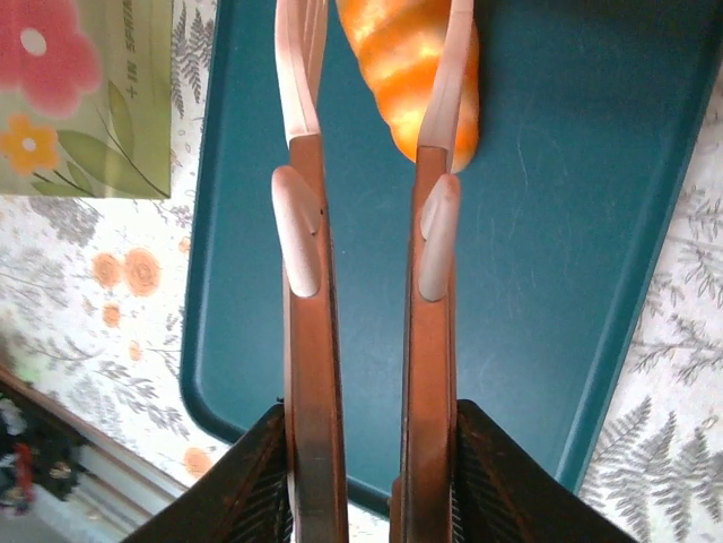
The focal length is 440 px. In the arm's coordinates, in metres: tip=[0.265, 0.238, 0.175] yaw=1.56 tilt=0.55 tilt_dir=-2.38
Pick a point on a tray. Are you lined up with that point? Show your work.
Tray: at (542, 226)
Going straight down, the gripper lands at: (372, 423)
Error right in the image: about 0.029 m
Error up in the image: about 0.045 m
Image right, in the arm's axes = (cos(yaw), sin(yaw)) = (cos(1.56), sin(1.56)) = (0.011, 1.000)
Image up, in the arm's axes = (-sin(yaw), cos(yaw)) = (-1.000, 0.011)
Move = error right * image right + error up * image up = 0.029 * (0.011, 1.000) + 0.045 * (-1.000, 0.011) = (-0.045, 0.029) m
Target = tip + move = (0.265, 0.238) + (-0.045, 0.029) = (0.220, 0.267) m
Distance to move = sqrt((-0.045)^2 + 0.029^2) = 0.054 m
Lined up (within 0.02 m)? 0.054 >= 0.02, so no
